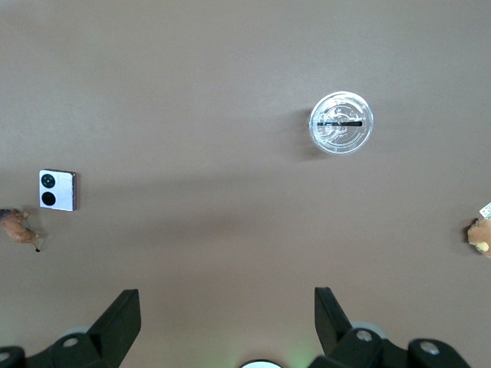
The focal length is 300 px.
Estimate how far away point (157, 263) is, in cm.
66.9
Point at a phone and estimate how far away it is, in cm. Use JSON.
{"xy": [57, 183], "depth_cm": 63.3}
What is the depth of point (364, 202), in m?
0.612
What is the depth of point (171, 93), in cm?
59.6
